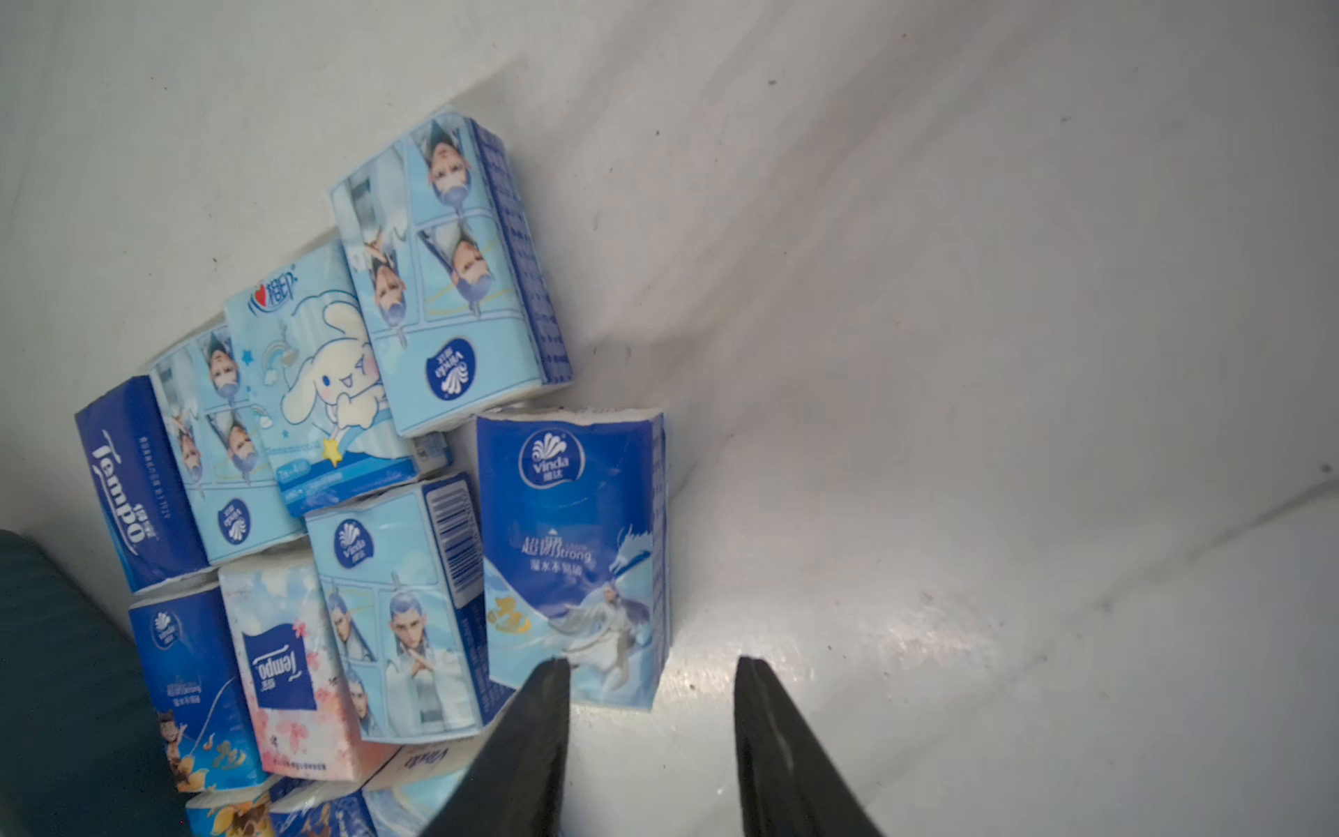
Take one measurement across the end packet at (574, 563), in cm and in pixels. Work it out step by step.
Real size ≈ 6.7 cm
Edge pixels: (571, 411), (577, 698)
Size in the image = √((577 - 571)² + (698 - 411)²) = 287 px
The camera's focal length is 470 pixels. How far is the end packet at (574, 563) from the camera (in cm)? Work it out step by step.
Depth = focal length · real size / size in the image = 470 · 6.7 / 287 = 11.0 cm
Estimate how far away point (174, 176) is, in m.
0.200
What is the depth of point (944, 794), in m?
0.128
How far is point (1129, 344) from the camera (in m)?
0.106
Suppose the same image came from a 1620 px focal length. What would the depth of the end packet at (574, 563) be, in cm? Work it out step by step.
Depth = focal length · real size / size in the image = 1620 · 6.7 / 287 = 37.8 cm
